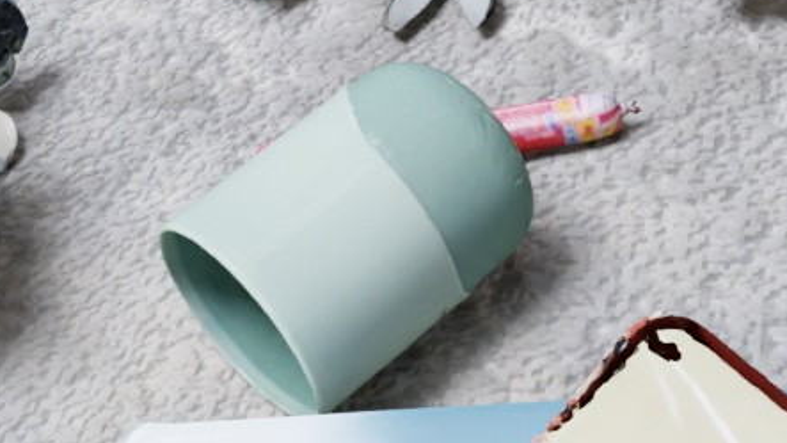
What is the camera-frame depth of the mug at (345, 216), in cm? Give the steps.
Edge pixels: (214, 344), (496, 119)
Real span across the line of sight ≈ 12.4 cm
Span in pixels = sqrt((496 - 214)^2 + (344 - 119)^2) = 361 px
Focal length ≈ 1630 px
Depth = focal length * real span / span in pixels = 1630 * 12.4 / 361 = 56.0 cm
